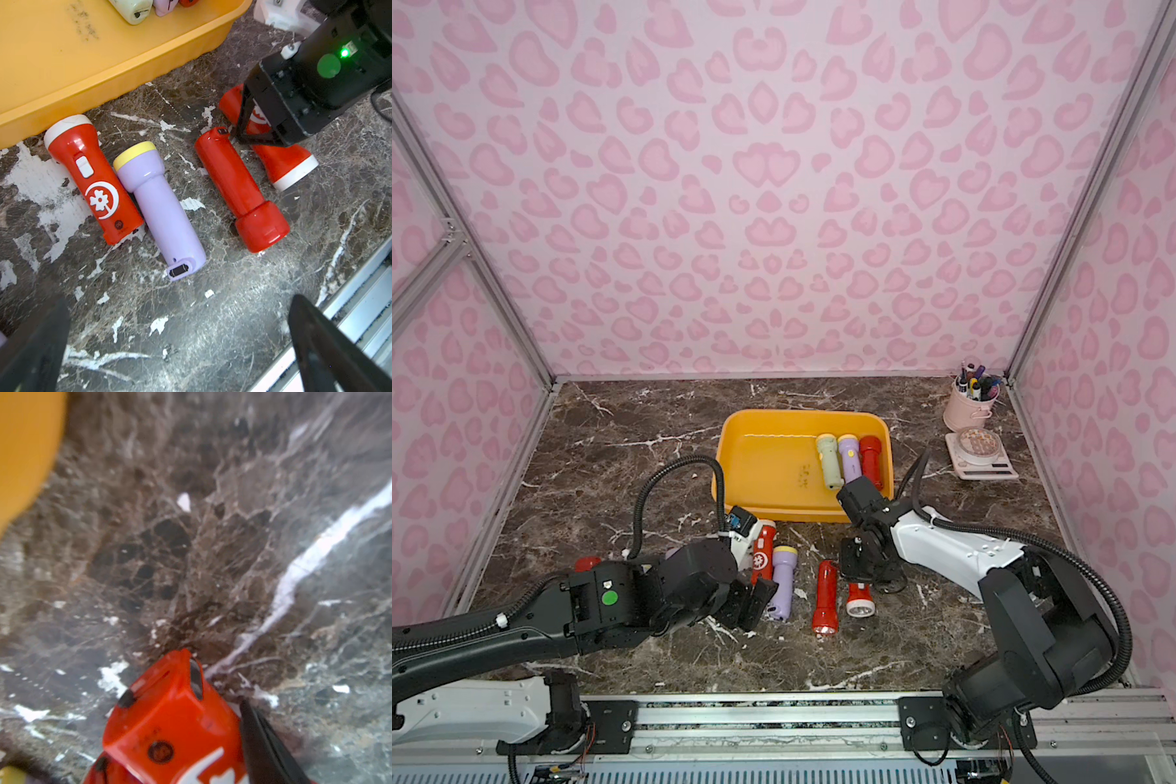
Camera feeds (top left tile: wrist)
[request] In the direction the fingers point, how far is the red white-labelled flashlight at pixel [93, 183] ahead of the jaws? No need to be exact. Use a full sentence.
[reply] In the pointing direction, the distance still to close between the jaws and the red white-labelled flashlight at pixel [93, 183] is 5 in.
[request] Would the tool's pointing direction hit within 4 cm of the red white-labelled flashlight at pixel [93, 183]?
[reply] no
